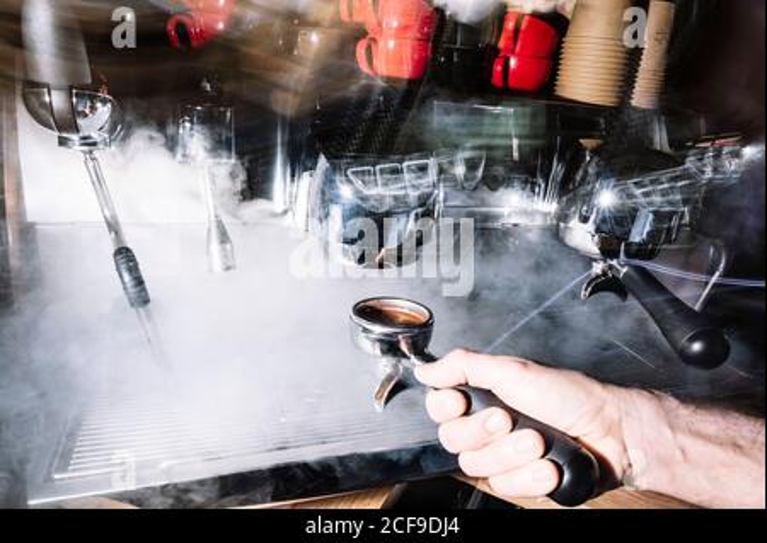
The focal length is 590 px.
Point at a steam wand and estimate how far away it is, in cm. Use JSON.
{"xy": [126, 261], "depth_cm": 57.0}
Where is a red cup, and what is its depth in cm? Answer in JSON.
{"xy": [394, 57], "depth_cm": 66.3}
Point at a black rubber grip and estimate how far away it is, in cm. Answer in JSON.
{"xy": [554, 451], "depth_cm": 47.4}
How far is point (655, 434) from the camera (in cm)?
57.6
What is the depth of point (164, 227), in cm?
75.0
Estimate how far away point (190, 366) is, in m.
0.587
